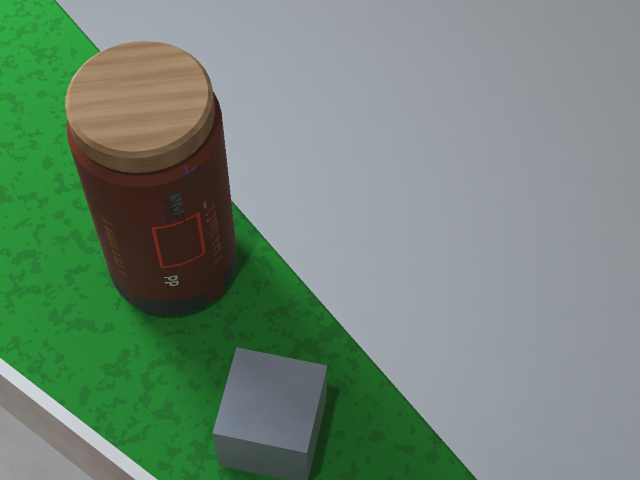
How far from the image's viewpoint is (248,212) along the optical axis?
4.743ft

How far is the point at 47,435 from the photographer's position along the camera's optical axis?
54.5 cm

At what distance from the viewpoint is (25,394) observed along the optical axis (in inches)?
19.67

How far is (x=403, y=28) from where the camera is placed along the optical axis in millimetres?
1603

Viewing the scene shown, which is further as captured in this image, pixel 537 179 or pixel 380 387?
pixel 537 179

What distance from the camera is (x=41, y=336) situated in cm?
59.5

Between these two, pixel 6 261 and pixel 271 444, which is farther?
pixel 6 261

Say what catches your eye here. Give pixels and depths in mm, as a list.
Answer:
- jar (154, 174): 489 mm

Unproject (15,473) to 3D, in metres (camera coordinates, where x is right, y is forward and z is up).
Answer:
(-0.149, 0.554, -0.114)

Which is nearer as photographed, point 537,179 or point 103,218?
point 103,218

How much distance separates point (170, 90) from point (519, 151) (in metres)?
1.060

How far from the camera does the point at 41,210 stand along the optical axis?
2.082 ft

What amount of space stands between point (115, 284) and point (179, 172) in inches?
4.99

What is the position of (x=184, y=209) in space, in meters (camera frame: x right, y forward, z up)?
(-0.061, 0.514, 0.014)

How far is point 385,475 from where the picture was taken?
0.558m

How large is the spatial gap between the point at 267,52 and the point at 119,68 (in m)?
1.098

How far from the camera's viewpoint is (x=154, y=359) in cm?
58.9

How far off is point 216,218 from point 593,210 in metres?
0.993
